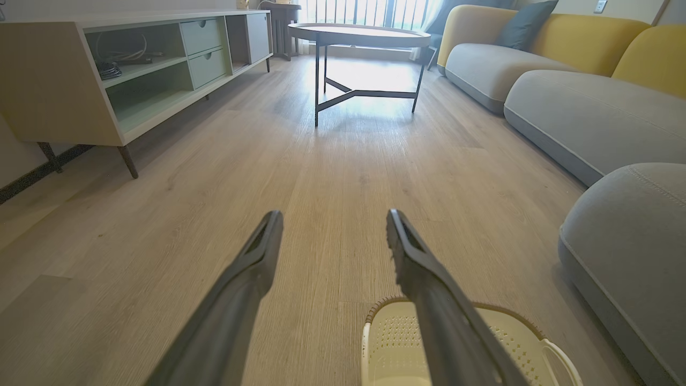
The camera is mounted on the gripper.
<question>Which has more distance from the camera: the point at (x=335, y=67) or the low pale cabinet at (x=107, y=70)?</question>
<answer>the point at (x=335, y=67)</answer>
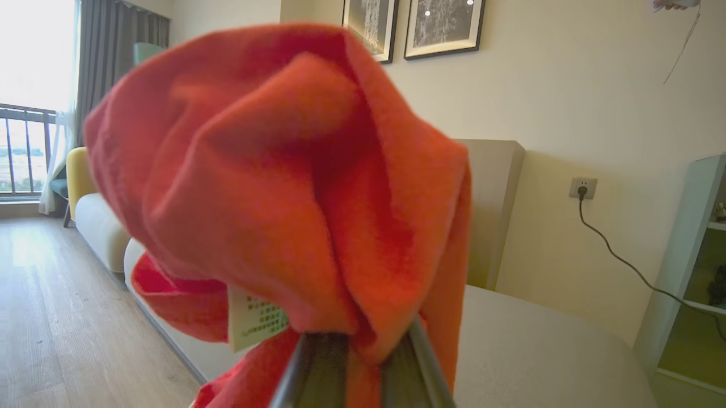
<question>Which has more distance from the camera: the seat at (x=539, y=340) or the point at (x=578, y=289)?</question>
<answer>the point at (x=578, y=289)</answer>
